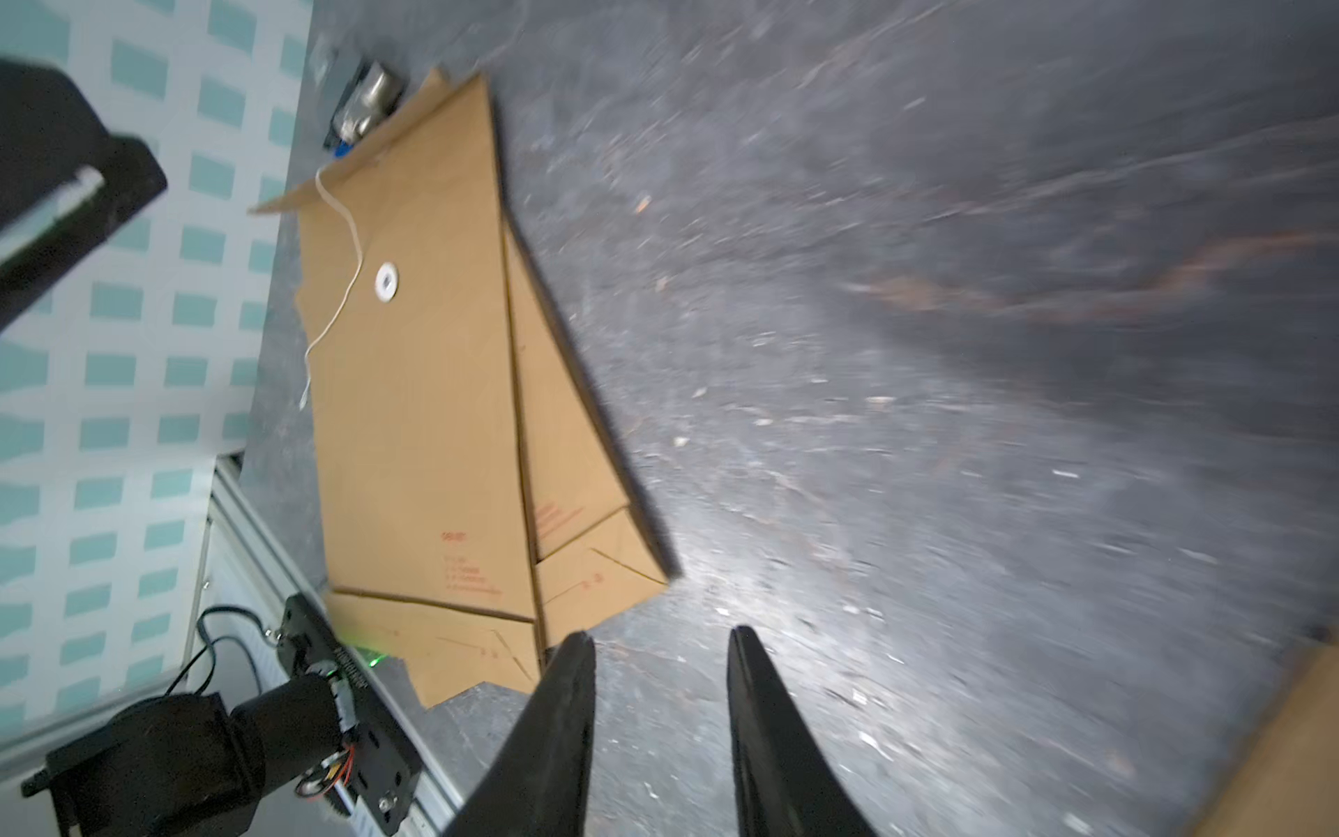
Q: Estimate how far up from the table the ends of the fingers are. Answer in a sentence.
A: To bring its tips level with the table, the hand must descend 4.7in.
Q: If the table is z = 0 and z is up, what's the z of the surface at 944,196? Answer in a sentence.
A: Relative to the table, the height of the surface at 944,196 is 0.0in.
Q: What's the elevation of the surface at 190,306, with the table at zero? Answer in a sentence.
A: Relative to the table, the height of the surface at 190,306 is 1.4in.
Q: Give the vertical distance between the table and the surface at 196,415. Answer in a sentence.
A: Relative to the table, the height of the surface at 196,415 is 0.8in.
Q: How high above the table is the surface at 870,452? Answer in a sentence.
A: Relative to the table, the height of the surface at 870,452 is 0.0in.
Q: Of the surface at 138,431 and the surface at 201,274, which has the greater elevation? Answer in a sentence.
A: The one that's higher is the surface at 138,431.
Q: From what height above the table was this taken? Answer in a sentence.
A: The camera is 8.0in above the table.
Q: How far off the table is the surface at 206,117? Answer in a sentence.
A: The surface at 206,117 is 1.6in above the table.
